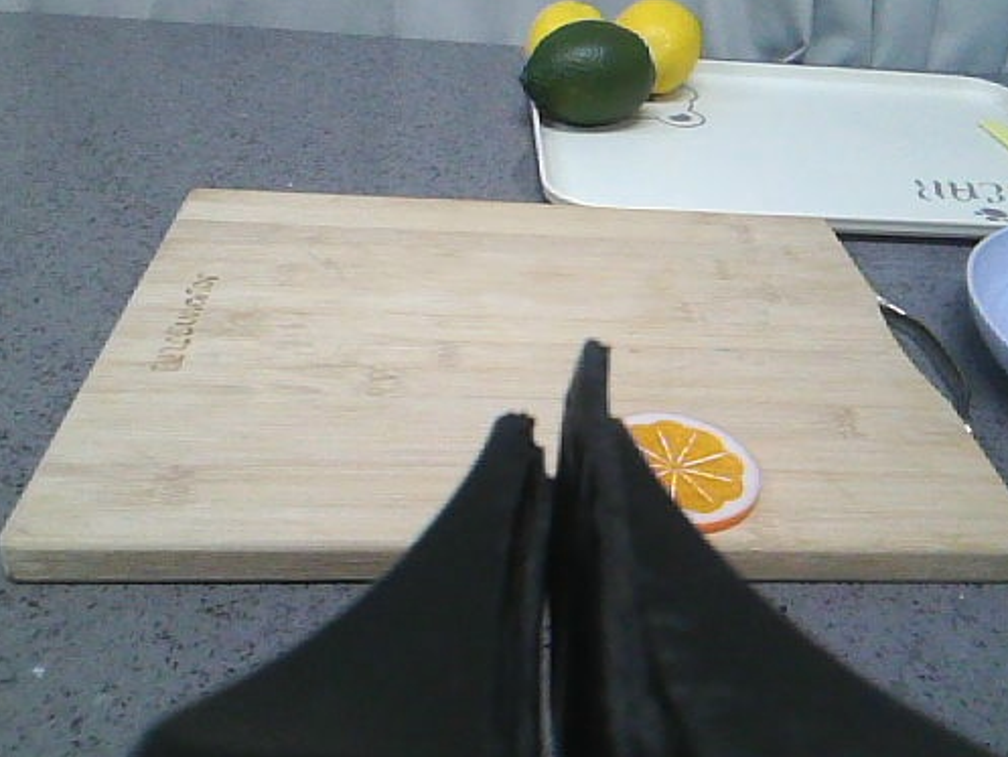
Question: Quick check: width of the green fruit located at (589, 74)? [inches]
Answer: 3.4

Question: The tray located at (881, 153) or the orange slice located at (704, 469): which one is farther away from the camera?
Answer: tray

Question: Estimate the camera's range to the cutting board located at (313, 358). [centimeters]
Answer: 38.6

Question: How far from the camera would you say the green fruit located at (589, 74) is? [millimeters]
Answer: 622

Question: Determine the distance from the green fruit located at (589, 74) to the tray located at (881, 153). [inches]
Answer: 8.1

